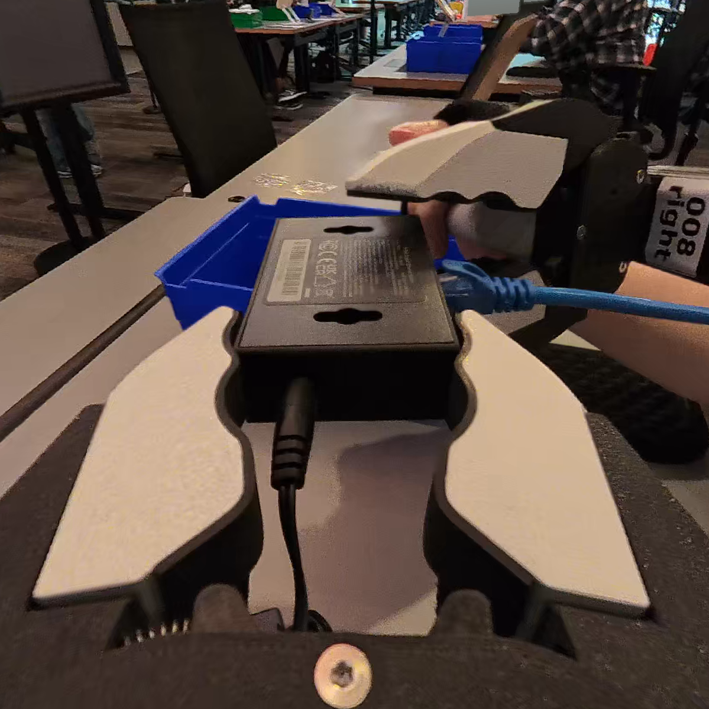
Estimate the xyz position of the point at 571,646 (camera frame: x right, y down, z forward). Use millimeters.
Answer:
(26, 34, 58)

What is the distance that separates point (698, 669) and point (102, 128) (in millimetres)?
5008

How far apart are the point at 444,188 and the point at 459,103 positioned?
6.1 cm

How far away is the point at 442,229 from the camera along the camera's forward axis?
24.4 cm

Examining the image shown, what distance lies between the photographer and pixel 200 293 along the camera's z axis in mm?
415

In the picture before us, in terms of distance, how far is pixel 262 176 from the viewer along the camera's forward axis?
3.414 feet

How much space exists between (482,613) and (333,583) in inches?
10.94

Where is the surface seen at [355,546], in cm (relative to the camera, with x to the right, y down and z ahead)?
(0.0, 13.1, 33.1)

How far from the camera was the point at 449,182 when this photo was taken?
0.519 feet

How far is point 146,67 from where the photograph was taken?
3.468 ft

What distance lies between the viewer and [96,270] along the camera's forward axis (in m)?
0.633

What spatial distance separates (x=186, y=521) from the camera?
0.069 meters

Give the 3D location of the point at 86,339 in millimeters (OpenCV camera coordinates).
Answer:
(-290, -17, 511)

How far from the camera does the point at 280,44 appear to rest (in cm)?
457.4

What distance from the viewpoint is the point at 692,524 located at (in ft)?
0.237
